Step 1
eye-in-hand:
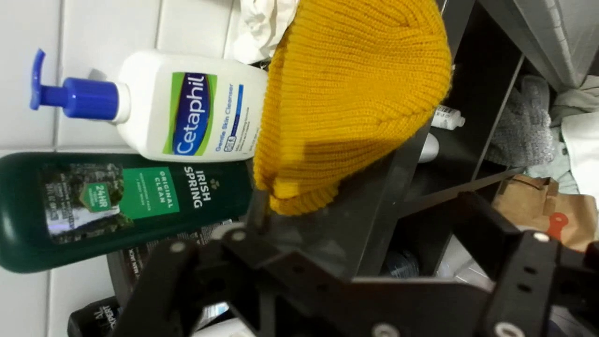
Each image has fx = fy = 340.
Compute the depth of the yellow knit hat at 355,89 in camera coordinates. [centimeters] It's 25.3 centimeters away.
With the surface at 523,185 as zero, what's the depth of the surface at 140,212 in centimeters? -52.4 centimeters.
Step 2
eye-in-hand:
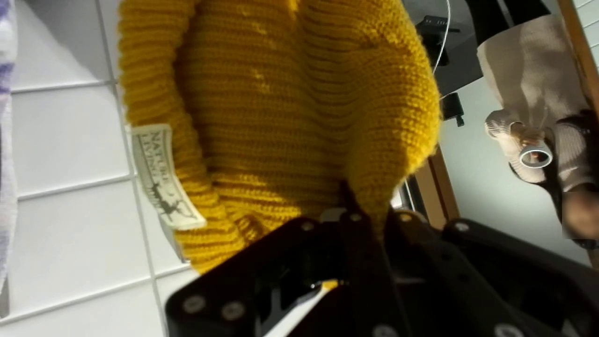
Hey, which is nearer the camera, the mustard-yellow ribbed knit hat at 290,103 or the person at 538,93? Looks like the mustard-yellow ribbed knit hat.
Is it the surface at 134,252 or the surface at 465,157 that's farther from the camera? The surface at 465,157.
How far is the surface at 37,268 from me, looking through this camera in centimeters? 21.7 centimeters.
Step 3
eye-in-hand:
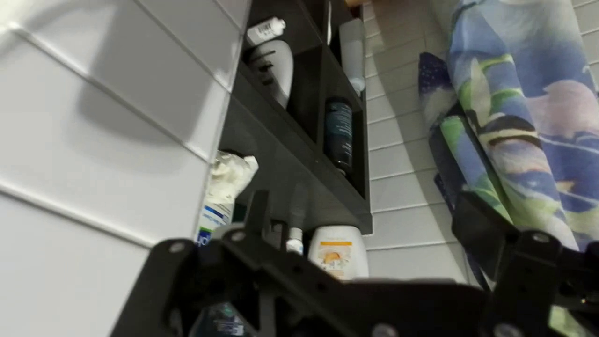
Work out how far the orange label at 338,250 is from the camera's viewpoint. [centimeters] Around 61.9 centimeters.
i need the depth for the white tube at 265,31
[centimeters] Approximately 60.1 centimeters.
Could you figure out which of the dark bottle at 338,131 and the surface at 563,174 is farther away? It would be the dark bottle at 338,131.
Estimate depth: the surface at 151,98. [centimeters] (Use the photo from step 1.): About 26.8 centimeters.
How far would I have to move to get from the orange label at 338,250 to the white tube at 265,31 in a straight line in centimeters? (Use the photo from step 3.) ~41.0 centimeters
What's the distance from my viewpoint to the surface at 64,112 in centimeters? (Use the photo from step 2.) That's 24.1 centimeters.
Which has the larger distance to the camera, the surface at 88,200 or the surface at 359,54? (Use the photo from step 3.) The surface at 359,54, by depth.
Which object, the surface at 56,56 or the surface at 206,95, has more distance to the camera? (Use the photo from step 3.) I think the surface at 206,95.
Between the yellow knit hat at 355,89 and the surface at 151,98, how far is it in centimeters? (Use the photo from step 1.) They're about 15.8 centimeters apart.
